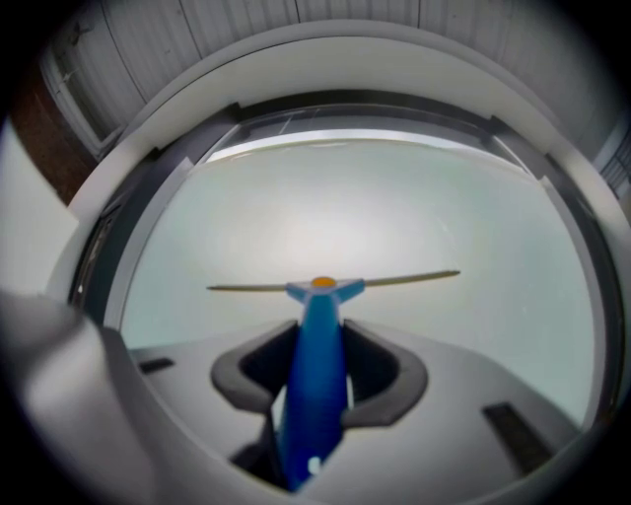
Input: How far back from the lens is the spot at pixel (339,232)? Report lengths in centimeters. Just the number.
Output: 22.4
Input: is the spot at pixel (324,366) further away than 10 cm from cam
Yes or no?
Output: no
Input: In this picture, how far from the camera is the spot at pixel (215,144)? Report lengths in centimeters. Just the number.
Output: 52.9
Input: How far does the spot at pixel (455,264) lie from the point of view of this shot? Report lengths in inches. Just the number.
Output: 6.9
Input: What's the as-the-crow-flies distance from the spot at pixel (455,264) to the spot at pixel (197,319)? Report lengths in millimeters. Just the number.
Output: 410
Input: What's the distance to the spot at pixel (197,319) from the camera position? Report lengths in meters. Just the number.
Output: 0.183
